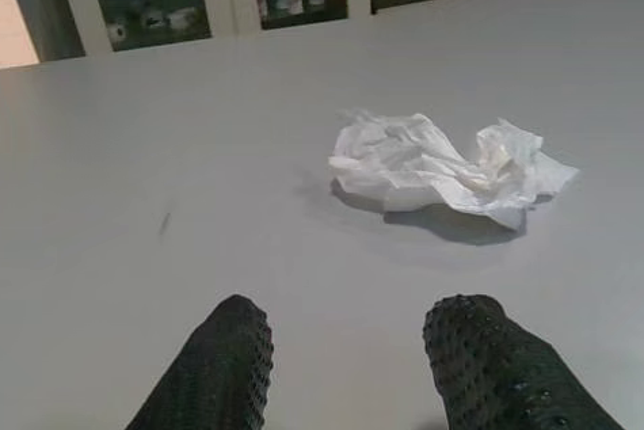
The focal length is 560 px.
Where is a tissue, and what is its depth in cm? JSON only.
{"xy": [444, 171], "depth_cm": 20.4}
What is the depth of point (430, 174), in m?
0.203
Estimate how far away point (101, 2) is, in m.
0.960
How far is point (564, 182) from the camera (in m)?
0.210
